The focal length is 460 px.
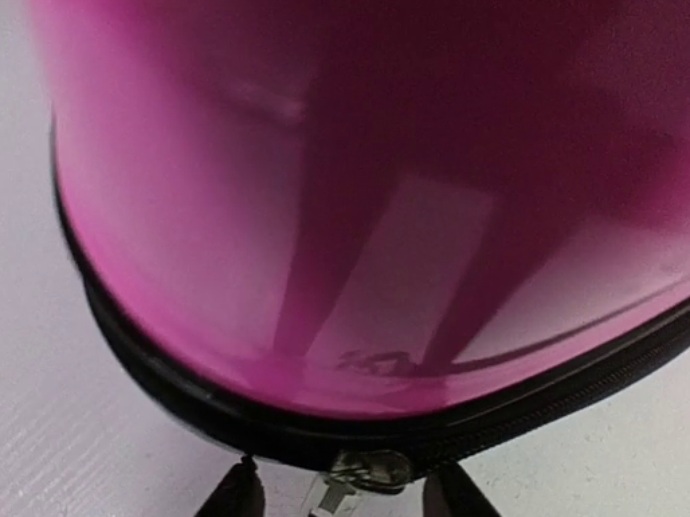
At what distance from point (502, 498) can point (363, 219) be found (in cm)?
17.4

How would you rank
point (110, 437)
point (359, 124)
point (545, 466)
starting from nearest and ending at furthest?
point (359, 124)
point (110, 437)
point (545, 466)

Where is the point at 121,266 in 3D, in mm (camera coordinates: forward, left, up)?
(139, 73, -3)

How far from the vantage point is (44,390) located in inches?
6.55

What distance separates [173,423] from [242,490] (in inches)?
4.48

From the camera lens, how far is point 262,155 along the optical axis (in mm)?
113

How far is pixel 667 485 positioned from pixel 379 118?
0.984ft

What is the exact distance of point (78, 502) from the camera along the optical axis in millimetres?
151

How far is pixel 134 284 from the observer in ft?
0.451

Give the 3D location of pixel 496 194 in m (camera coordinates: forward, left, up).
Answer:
(0.105, -0.036, 0.015)

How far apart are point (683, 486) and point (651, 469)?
42 mm

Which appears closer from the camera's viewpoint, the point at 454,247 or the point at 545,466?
the point at 454,247

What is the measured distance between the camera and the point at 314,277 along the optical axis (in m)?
0.119

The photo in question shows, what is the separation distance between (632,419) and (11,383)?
0.340 m

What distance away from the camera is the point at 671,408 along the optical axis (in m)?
0.252

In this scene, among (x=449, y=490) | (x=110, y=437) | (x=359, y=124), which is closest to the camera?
(x=449, y=490)

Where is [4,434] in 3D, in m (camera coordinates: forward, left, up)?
(0.152, 0.147, -0.077)

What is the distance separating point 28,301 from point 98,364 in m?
0.047

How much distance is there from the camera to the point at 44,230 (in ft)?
0.636

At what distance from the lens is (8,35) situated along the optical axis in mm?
232

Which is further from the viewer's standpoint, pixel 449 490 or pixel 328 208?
pixel 328 208

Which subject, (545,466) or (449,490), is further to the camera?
(545,466)

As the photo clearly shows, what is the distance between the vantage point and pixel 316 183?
4.37 inches
